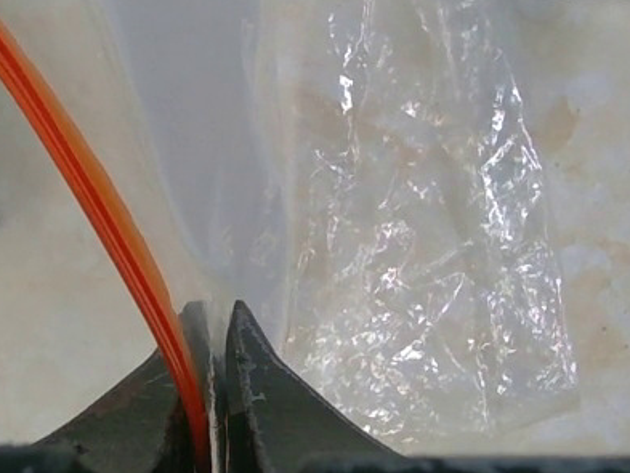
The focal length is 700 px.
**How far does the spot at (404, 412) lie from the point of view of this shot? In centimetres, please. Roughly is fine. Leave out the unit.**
28

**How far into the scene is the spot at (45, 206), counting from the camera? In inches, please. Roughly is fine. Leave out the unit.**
11

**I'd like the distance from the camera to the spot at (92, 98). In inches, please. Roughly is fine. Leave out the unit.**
10

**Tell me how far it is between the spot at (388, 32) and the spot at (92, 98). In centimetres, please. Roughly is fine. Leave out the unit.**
11

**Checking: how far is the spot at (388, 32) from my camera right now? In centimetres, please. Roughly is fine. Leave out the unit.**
25

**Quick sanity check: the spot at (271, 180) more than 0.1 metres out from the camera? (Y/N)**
Y

